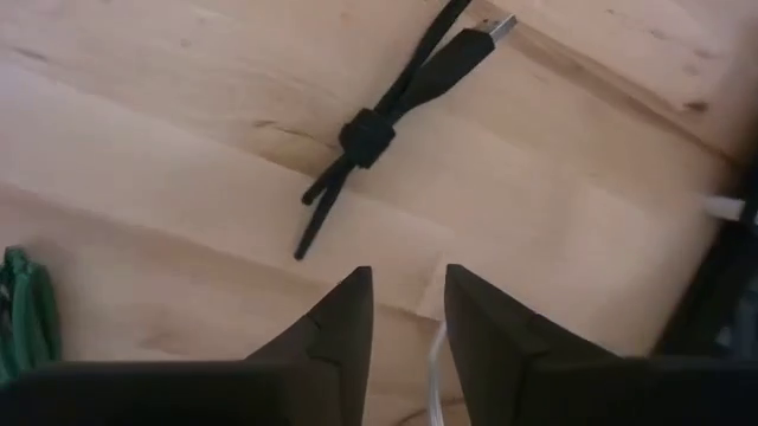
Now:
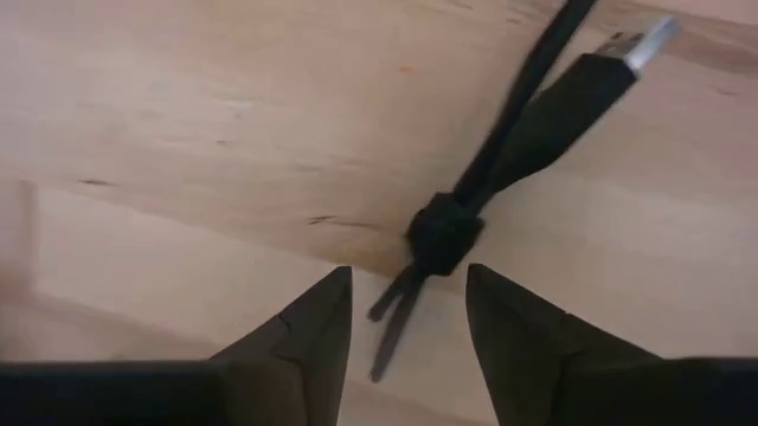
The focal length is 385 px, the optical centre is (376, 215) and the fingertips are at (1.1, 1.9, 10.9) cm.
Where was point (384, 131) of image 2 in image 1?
[324, 59]
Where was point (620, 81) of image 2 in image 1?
[486, 46]
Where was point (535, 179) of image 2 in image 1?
[426, 111]
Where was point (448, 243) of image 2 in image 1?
[369, 143]
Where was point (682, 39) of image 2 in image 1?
[516, 37]
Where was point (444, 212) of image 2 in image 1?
[370, 121]
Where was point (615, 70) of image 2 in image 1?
[485, 39]
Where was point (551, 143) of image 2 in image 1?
[441, 81]
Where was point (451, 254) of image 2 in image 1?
[373, 151]
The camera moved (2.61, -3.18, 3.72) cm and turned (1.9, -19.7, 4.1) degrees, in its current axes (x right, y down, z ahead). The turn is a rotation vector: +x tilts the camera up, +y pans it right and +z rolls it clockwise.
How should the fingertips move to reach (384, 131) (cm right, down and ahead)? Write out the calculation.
Same point in image 1: (324, 59)
Lens distortion: small
With the camera's turn undone = (324, 59) rotated by (-1.9, 19.7, -4.1) degrees = (447, 72)
Disparity in x = 447 - 384 = 63 px
Pixels from centre = 447 - 376 = 71 px
Depth = (focal length × move right - pixels from centre × move ahead) / disparity = (385 × 2.61 - 71 × 3.72) / 63 = (1004.85 - 264.12) / 63 = 740.73 / 63 = 11.8 cm
Right of the camera = (x - centre x) × depth / focal length = (384 - 376) × 11.8 / 385 = 0.2 cm
Down from the camera = (y - centre y) × depth / focal length = (131 - 215) × 11.8 / 385 = -2.6 cm
From the fingertips = (right, down, depth) - fingertips = (0.2, -2.6, 11.8) - (1.1, 1.9, 10.9) = (-0.9, -4.5, 0.9) cm
If I closed now, would that point be between the fingertips? no
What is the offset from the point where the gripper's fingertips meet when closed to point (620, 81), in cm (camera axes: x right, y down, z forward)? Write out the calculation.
Same point in image 1: (486, 46)
Lens distortion: small
With the camera's turn undone = (486, 46) rotated by (-1.9, 19.7, -4.1) degrees = (633, 20)
Disparity in y = 20 - 81 = -61 px
Pixels from centre = 20 - 215 = -195 px
Depth = (focal length × move down - pixels from centre × move ahead) / disparity = (385 × (-3.18) - (-195) × 3.72) / (-61) = (-1224.3 - (-725.4)) / (-61) = -498.9 / (-61) = 8.2 cm
Right of the camera = (x - centre x) × depth / focal length = (620 - 376) × 8.2 / 385 = 5.2 cm
Down from the camera = (y - centre y) × depth / focal length = (81 - 215) × 8.2 / 385 = -2.9 cm
From the fingertips = (right, down, depth) - fingertips = (5.2, -2.9, 8.2) - (1.1, 1.9, 10.9) = (4.1, -4.8, -2.7) cm
If I closed now, would that point be between the fingertips? no
